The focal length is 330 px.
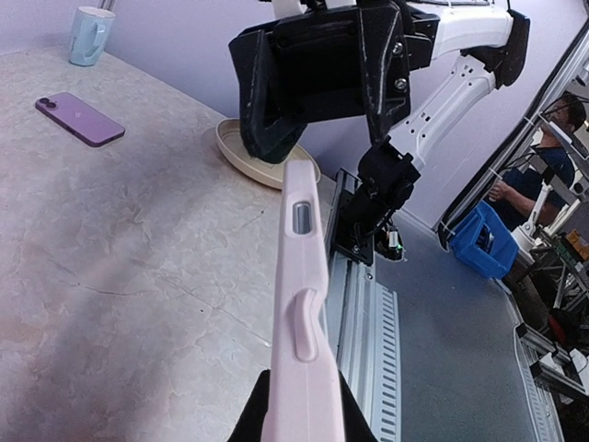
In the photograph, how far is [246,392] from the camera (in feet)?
0.78

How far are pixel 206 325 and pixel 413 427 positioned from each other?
0.779ft

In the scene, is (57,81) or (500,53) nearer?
(500,53)

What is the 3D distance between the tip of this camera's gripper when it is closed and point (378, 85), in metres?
0.12

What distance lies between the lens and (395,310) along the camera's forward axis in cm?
42.2

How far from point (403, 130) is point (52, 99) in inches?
21.11

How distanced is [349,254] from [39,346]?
1.295 ft

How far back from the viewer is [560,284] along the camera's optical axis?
2.75 metres

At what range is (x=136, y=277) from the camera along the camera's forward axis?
10.42 inches

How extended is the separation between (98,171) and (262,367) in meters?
0.28

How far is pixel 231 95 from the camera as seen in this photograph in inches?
27.27

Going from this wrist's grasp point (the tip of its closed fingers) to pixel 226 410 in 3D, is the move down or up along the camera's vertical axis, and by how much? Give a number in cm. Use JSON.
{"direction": "down", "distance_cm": 9.3}

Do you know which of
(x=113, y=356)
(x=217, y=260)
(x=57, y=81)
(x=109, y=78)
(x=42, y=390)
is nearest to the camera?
(x=42, y=390)

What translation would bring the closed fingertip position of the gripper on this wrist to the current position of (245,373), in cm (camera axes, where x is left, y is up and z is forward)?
(4.3, -7.6, 15.7)

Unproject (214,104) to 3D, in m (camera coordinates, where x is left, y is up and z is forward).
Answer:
(0.188, 0.273, 0.710)

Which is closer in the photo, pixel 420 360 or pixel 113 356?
pixel 113 356

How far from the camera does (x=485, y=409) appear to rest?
1.140 feet

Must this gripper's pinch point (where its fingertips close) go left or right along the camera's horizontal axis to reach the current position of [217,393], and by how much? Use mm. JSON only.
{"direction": "left", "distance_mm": 62}

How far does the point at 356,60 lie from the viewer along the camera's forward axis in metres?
0.17

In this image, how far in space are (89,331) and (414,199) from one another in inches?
27.76

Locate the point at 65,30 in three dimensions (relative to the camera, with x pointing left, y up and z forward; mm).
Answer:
(542, 450, 538)

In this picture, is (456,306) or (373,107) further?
(456,306)

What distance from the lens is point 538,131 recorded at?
0.56 meters

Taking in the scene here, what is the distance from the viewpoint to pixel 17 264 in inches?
7.83

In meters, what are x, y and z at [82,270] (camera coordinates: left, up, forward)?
(0.183, -0.042, 0.236)

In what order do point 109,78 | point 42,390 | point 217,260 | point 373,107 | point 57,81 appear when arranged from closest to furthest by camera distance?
point 373,107 < point 42,390 < point 217,260 < point 57,81 < point 109,78

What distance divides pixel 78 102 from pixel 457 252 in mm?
800
